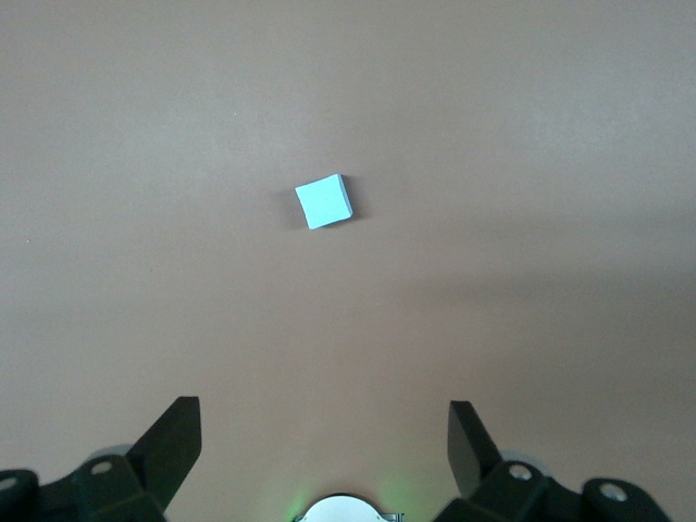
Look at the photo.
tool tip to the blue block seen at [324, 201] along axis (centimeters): 41
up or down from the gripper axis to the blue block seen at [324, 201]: up
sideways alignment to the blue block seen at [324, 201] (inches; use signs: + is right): -1
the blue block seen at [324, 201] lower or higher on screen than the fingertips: higher
